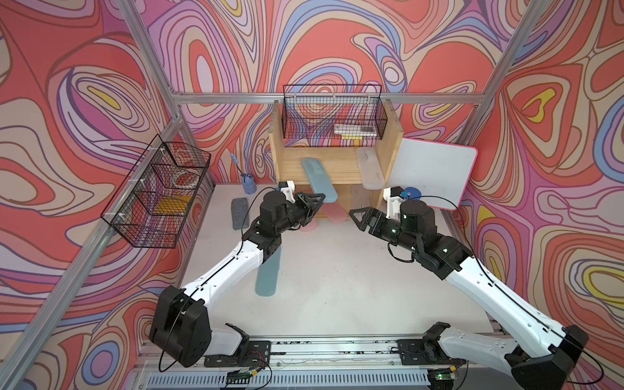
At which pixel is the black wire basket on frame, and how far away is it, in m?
(150, 209), 0.750 m
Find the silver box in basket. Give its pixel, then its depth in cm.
(347, 130), 83.3 cm
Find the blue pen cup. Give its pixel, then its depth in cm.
(249, 181), 112.7 cm
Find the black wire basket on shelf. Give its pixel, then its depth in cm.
(334, 111), 98.2 cm
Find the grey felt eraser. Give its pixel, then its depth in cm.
(239, 205), 110.5 cm
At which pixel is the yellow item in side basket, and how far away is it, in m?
(177, 204), 0.726 m
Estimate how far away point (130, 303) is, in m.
0.724
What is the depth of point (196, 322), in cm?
40.2
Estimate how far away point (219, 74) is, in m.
0.870
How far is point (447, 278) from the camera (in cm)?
49.8
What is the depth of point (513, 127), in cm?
79.6
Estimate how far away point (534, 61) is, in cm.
72.9
